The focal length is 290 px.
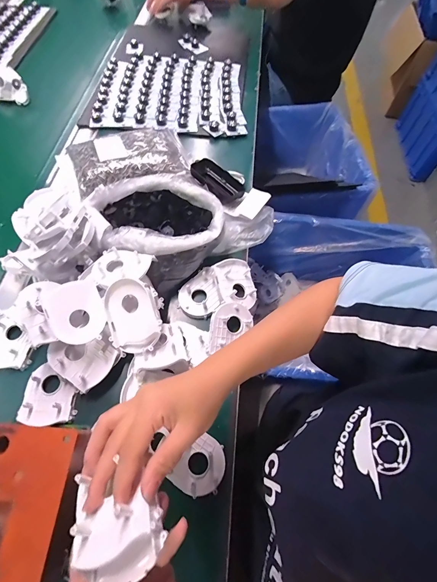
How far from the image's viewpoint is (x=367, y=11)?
0.893 metres

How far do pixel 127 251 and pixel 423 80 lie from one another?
1.748 meters

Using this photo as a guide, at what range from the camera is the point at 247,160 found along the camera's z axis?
0.593 metres

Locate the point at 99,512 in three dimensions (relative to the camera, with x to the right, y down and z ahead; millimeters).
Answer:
(-92, 172, 223)

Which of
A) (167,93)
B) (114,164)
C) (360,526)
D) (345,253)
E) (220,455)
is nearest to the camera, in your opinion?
(360,526)

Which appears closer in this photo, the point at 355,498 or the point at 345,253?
the point at 355,498

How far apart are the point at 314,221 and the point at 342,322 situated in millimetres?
476

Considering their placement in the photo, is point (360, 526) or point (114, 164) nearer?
point (360, 526)

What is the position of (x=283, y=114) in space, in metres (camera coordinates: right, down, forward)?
(0.217, -0.591, 0.959)

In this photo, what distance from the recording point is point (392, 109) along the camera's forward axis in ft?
5.388

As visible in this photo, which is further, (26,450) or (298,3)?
(298,3)

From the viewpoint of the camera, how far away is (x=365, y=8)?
2.919 feet

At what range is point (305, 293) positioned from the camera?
0.336 m

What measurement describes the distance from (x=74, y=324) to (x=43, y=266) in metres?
0.109

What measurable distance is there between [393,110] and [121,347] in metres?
2.028

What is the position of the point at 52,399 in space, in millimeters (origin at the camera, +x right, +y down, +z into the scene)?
(-215, 141, 373)

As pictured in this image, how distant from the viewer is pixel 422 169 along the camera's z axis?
4.789 feet

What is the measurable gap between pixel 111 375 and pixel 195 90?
0.662 meters

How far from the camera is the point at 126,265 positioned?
0.393m

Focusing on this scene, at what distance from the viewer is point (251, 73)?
2.403 feet

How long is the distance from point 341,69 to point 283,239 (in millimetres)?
825

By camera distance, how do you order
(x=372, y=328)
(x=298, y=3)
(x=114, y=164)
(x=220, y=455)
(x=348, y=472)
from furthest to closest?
1. (x=298, y=3)
2. (x=114, y=164)
3. (x=220, y=455)
4. (x=372, y=328)
5. (x=348, y=472)

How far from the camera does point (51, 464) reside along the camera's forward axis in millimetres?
294
